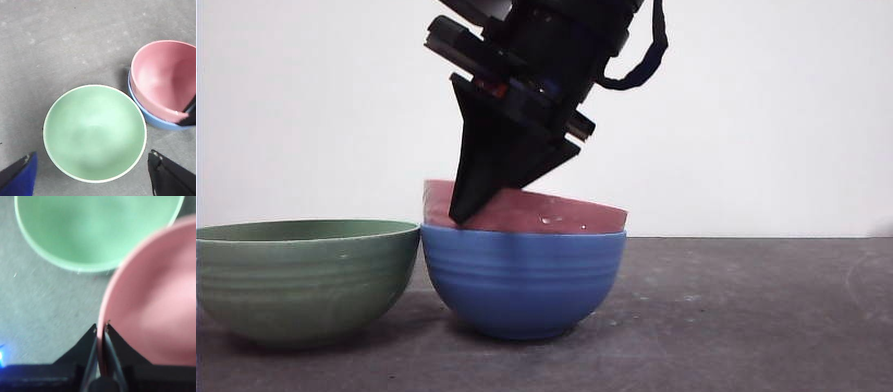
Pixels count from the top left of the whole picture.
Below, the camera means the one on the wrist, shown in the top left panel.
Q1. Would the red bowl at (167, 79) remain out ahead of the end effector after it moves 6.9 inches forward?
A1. Yes

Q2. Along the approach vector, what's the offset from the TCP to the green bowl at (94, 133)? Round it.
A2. About 11 inches

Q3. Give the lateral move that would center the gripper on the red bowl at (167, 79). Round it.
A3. 5 inches to the right

